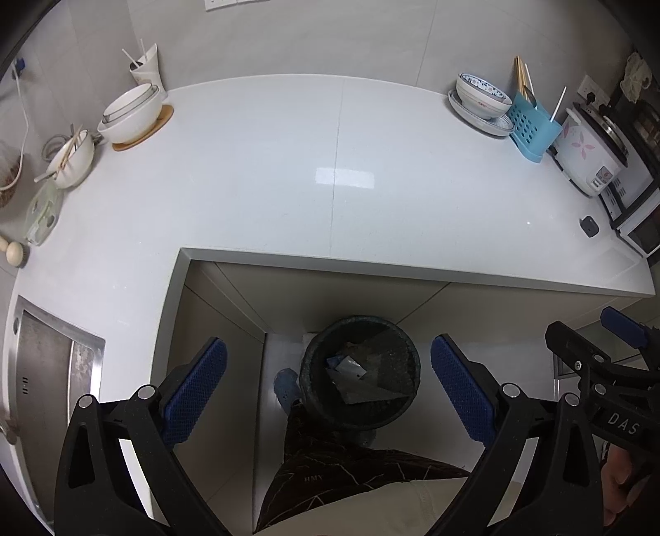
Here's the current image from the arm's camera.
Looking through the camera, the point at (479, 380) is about 7.2cm away.
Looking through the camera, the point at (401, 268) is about 31.4cm away.
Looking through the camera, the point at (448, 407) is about 96.1cm away.
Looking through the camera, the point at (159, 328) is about 26.3cm away.
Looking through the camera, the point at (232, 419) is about 61.2cm away.
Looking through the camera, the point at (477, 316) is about 55.1cm away.
